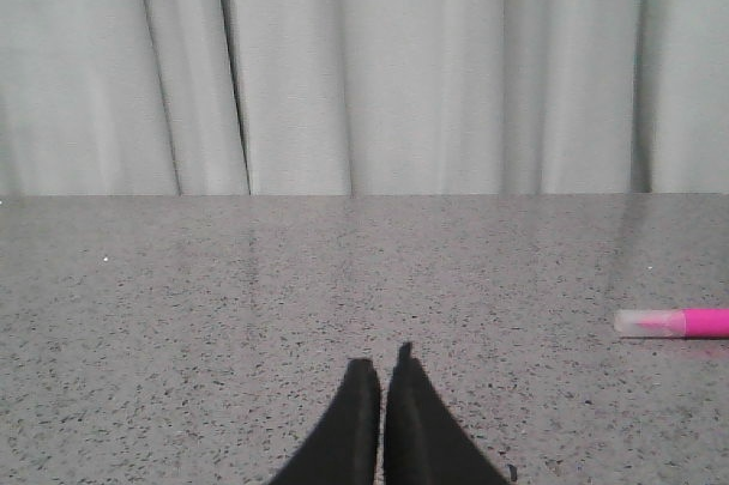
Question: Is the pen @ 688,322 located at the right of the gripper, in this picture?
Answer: yep

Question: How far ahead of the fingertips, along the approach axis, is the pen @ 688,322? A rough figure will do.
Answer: 19 cm

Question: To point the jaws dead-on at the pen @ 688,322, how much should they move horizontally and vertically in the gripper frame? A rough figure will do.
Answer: right: 17 cm; down: 9 cm

